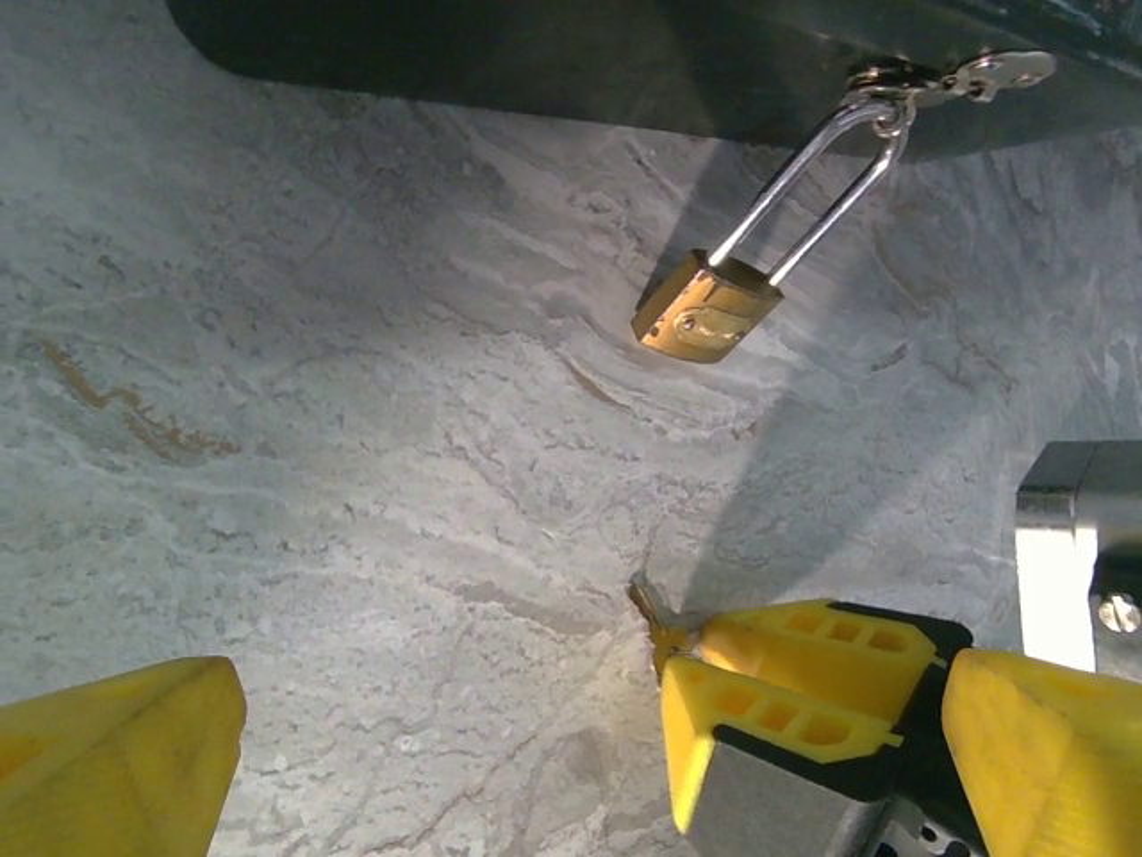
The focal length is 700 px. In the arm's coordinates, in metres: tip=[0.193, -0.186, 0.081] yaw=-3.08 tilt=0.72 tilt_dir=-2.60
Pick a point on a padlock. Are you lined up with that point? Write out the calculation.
Padlock: pixel (716, 299)
Spot straight below the gripper: (385, 560)
Error right in the image ≈ 0.074 m
Error up in the image ≈ 0.056 m
Image right, in the arm's axes = (cos(yaw), sin(yaw)) = (cos(-3.08), sin(-3.08)) = (-0.998, -0.062)
Image up, in the arm's axes = (-sin(yaw), cos(yaw)) = (0.062, -0.998)
Move = error right × image right + error up × image up = 0.074 × (-0.998, -0.062) + 0.056 × (0.062, -0.998) = (-0.070, -0.060) m
New position = tip + move = (0.193, -0.186) + (-0.070, -0.060) = (0.123, -0.246) m
Distance to move = √((-0.070)² + (-0.060)²) = 0.092 m
Lined up (within 0.02 m)? 0.092 ≥ 0.02, so no
